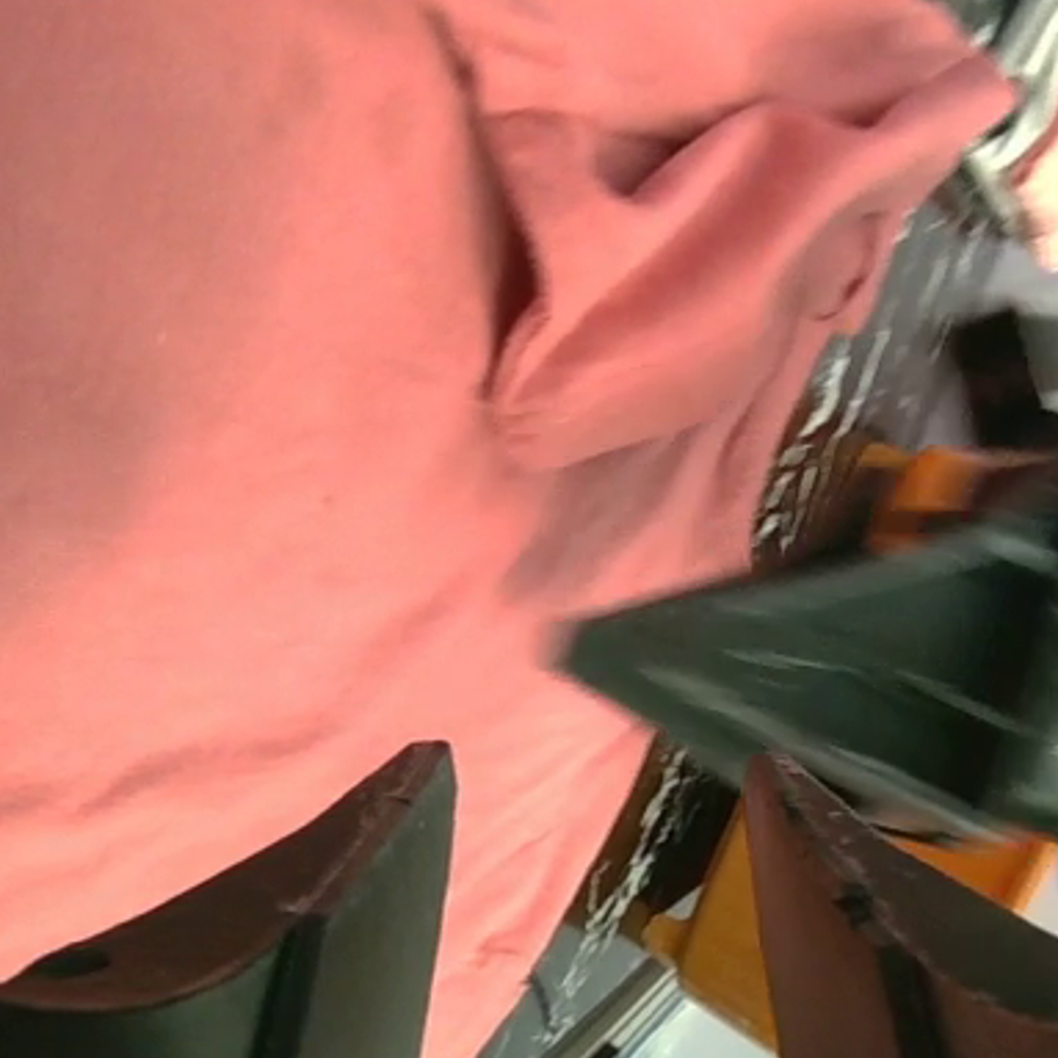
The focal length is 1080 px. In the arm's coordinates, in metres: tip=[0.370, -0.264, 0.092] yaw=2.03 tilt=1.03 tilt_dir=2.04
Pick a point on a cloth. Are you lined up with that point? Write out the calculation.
Cloth: pixel (236, 338)
Where the gripper would land if lowered vertically: (197, 562)
Error right in the image ≈ 0.020 m
Error up in the image ≈ 0.031 m
Image right, in the arm's axes = (cos(yaw), sin(yaw)) = (cos(2.03), sin(2.03)) = (-0.443, 0.896)
Image up, in the arm's axes = (-sin(yaw), cos(yaw)) = (-0.896, -0.443)
Move = error right * image right + error up * image up = 0.020 * (-0.443, 0.896) + 0.031 * (-0.896, -0.443) = (-0.037, 0.004) m
Target = tip + move = (0.370, -0.264) + (-0.037, 0.004) = (0.333, -0.260) m
Distance to move = sqrt((-0.037)^2 + 0.004^2) = 0.037 m
Lined up (within 0.02 m)? 0.037 >= 0.02, so no
